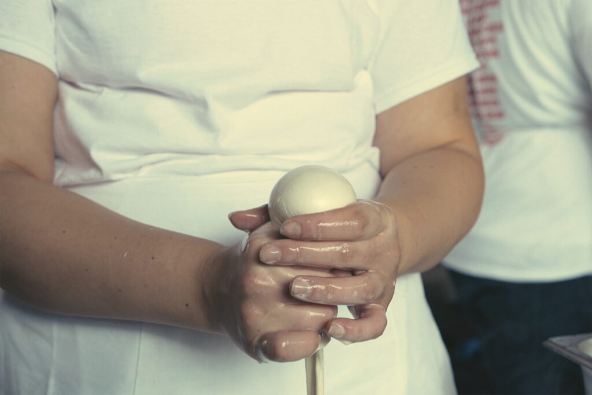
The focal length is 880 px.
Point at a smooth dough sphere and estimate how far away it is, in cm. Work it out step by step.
Pixel: (309, 193)
Edge pixels: (269, 202), (349, 183)
Size in the image = √((349 - 269)² + (202 - 183)²) = 82 px
Actual size ≈ 7.3 cm
Distance = focal length · actual size / size in the image = 880 · 7.3 / 82 = 78.3 cm
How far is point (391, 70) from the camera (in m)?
1.03
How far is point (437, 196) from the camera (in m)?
0.95
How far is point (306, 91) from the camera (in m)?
0.96
